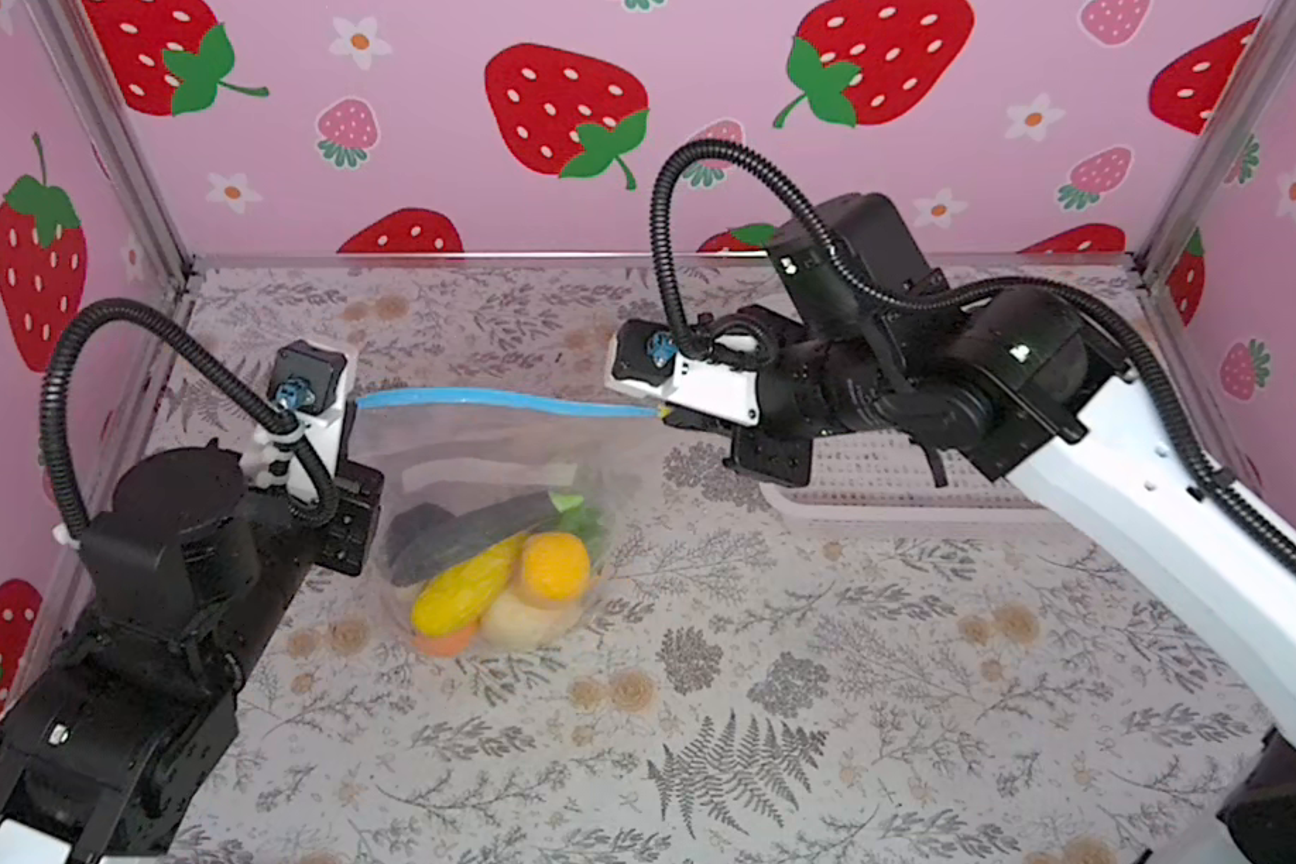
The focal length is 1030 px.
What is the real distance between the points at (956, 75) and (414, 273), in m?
0.650
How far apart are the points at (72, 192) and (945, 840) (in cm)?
101.3
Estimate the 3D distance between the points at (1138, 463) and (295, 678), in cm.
73.3
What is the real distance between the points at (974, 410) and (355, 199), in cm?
89.9
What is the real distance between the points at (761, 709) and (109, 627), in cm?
58.6
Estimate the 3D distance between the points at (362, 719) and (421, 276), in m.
0.536
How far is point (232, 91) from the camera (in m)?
1.092
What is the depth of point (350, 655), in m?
0.931
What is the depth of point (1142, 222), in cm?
124.4
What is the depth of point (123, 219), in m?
1.184
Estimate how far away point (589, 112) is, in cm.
112.2
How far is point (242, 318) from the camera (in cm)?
118.9
